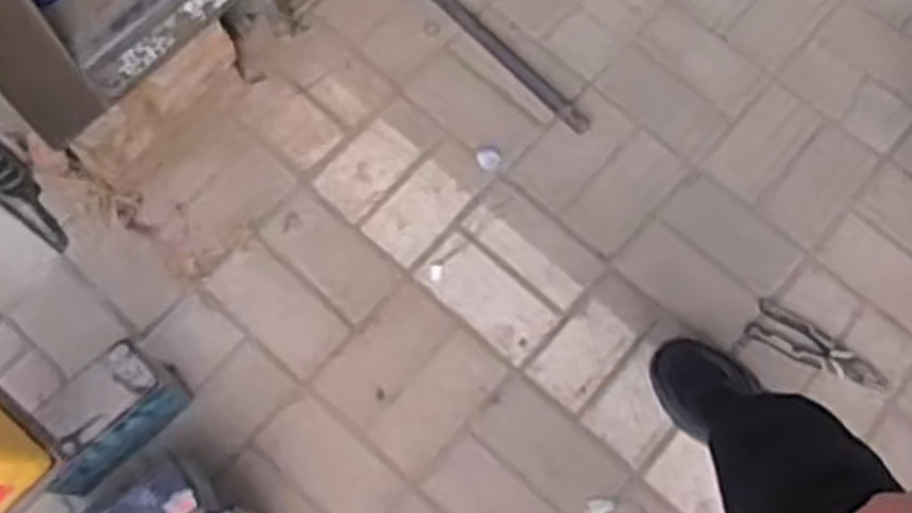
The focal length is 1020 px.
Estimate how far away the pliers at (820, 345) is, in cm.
136.4
